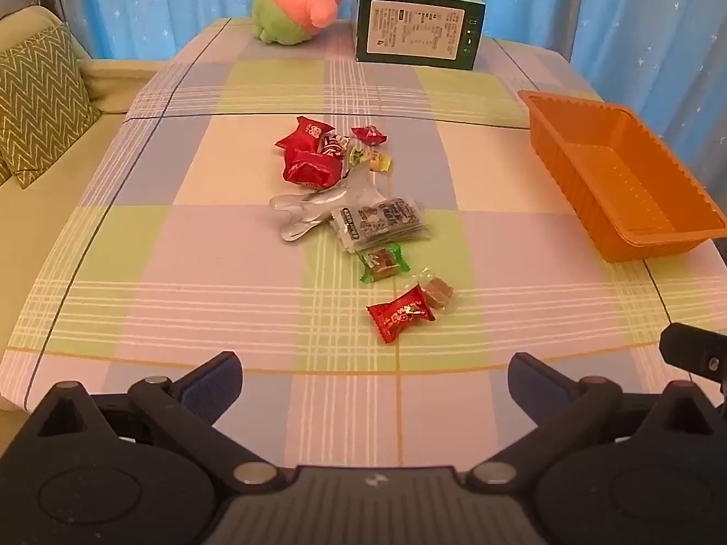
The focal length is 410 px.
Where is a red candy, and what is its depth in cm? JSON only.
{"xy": [393, 316], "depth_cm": 30.6}
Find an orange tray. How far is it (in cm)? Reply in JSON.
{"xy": [637, 202], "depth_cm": 45.9}
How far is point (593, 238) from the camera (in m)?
0.394
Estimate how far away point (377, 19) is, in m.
0.564
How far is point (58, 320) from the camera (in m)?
0.277
